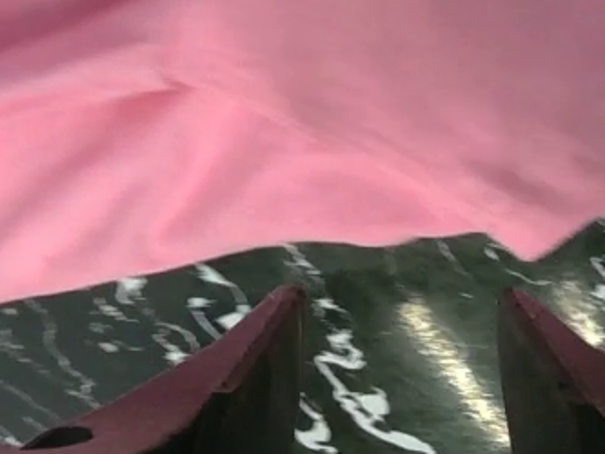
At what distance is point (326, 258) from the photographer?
24.6 cm

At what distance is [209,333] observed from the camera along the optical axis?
30.1 cm

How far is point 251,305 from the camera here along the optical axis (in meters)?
0.278

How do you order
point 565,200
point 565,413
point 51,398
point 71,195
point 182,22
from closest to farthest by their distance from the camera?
point 565,413, point 565,200, point 182,22, point 71,195, point 51,398

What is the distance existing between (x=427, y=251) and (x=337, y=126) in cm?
5.6

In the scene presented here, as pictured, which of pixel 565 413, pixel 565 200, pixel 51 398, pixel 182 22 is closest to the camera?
pixel 565 413

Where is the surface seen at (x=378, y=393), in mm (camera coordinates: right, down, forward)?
(31, 67, 288)

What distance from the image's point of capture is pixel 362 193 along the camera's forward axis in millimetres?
205

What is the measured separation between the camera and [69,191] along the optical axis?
0.857 ft

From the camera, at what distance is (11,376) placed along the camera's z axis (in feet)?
1.288

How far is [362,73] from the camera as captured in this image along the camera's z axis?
180 millimetres

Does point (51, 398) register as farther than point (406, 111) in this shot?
Yes

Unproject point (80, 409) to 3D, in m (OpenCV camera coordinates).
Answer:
(-0.114, 0.095, 0.393)

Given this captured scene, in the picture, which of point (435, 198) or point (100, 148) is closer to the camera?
point (435, 198)

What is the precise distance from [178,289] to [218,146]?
0.086m

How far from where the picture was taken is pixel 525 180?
170mm

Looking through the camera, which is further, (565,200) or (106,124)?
(106,124)

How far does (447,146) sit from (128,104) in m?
0.100

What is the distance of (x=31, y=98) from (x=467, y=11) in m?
0.136

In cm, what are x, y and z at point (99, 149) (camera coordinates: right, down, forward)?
(-6.5, -2.5, 24.1)

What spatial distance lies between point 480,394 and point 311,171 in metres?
0.117

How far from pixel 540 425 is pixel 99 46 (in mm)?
153

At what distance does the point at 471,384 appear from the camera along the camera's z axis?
263 mm
